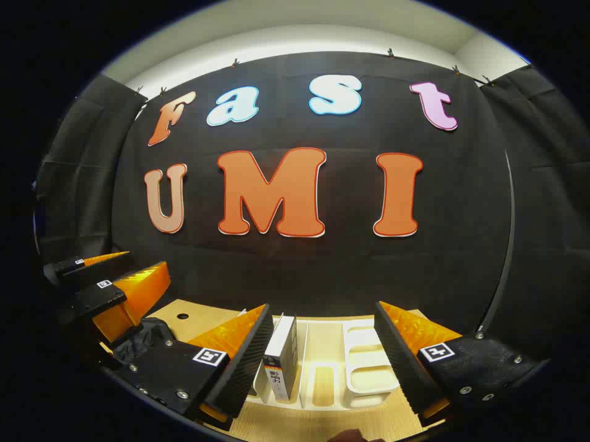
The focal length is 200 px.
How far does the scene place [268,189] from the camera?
0.624 m

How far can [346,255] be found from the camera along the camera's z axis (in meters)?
0.623

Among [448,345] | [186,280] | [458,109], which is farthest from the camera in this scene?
[186,280]

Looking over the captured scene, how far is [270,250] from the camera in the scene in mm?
664

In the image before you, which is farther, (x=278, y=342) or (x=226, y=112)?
(x=226, y=112)

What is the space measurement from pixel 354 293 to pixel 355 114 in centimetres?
71.9

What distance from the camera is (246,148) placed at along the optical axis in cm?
62.5

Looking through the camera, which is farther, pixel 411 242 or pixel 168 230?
pixel 168 230

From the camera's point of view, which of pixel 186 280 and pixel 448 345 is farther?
pixel 186 280

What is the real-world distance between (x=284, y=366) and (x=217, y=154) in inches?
28.85

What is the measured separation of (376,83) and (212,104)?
65.7 centimetres

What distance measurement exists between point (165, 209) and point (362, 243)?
2.649 ft

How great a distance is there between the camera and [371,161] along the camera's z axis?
1.834ft

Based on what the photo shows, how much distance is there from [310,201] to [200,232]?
0.444m

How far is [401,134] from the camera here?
52.9cm

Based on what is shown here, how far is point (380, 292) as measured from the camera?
0.632 m

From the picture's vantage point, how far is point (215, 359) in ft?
0.206

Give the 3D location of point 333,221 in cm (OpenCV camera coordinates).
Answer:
(12.0, 0.1, 60.8)

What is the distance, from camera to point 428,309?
609 mm

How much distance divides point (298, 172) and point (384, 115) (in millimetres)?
377

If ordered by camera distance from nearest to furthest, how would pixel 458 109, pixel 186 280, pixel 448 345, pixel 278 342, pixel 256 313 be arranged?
pixel 448 345
pixel 256 313
pixel 278 342
pixel 458 109
pixel 186 280

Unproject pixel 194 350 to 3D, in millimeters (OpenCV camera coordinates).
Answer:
(-53, 71, 67)

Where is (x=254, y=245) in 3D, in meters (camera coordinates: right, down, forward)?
(-0.143, 0.095, 0.671)
